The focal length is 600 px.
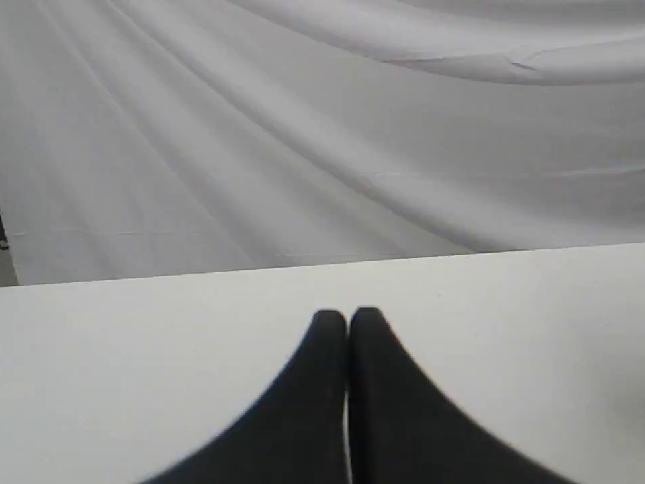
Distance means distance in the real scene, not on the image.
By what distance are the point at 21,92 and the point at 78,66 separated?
0.12 meters

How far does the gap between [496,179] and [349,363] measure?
1.13 m

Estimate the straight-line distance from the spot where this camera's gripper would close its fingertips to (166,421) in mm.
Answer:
402

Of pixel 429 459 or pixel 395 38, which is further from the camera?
pixel 395 38

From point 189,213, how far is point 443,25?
611mm

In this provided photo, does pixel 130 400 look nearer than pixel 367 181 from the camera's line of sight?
Yes

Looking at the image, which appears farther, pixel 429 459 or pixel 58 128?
pixel 58 128

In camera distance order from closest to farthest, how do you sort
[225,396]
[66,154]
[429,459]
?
[429,459] < [225,396] < [66,154]

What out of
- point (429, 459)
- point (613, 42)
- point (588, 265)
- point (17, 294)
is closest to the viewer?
point (429, 459)

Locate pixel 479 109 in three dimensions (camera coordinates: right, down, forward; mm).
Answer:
(290, -244, 1100)

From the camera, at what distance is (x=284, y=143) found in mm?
1200

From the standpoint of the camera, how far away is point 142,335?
62.0 centimetres

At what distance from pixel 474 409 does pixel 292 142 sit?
82.2cm

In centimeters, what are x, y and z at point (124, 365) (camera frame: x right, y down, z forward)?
(-18.1, 11.3, 57.2)

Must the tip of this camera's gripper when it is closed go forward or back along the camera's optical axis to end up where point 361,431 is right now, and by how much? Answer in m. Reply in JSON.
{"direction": "back", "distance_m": 0.031}

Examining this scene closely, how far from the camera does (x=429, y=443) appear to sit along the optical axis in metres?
0.07

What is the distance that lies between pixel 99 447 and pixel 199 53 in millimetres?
843

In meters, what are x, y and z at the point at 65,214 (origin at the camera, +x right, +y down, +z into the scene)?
(-0.512, -0.055, 1.228)

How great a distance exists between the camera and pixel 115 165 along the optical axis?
1.20 meters

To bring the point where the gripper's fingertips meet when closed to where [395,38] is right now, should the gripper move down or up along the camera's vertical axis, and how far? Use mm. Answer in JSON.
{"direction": "up", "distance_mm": 385}

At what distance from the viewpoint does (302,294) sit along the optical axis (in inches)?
26.00

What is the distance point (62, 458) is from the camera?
0.46 m

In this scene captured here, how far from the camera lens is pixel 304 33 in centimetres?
109.8

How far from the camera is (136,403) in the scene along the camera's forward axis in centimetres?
51.3

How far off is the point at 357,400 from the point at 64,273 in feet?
4.22

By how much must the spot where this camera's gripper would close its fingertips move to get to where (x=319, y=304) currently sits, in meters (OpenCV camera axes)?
(-0.008, 0.042, 0.513)

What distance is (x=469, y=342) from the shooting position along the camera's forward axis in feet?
1.76
